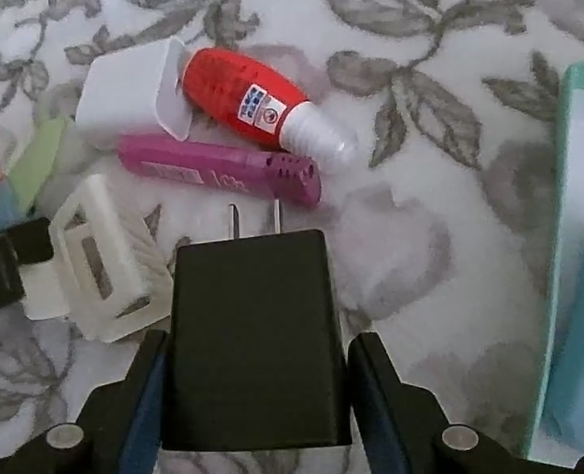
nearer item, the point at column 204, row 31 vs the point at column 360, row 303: the point at column 360, row 303
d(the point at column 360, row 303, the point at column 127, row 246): 3.0 in
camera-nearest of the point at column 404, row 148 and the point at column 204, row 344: the point at column 204, row 344
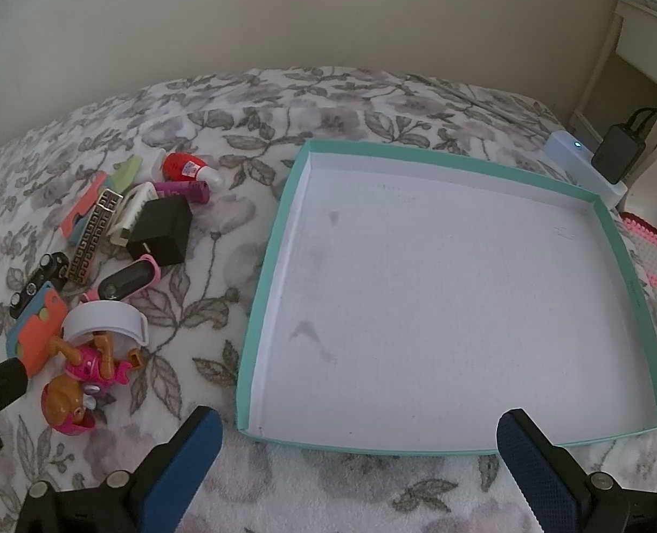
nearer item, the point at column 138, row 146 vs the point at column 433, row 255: the point at column 433, row 255
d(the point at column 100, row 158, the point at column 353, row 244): 13.4 in
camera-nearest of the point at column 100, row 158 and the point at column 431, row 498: the point at column 431, row 498
